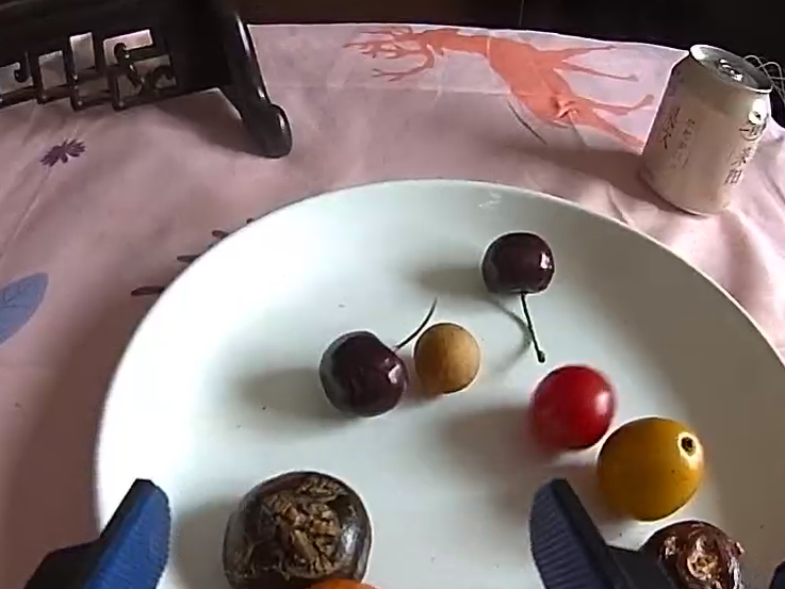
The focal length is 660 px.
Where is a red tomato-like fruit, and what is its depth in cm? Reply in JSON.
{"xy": [574, 398], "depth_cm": 21.5}
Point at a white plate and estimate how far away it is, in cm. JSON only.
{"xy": [214, 404], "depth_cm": 22.6}
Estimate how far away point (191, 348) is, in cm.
22.7
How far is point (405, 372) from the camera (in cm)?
22.4
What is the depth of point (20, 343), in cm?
24.3
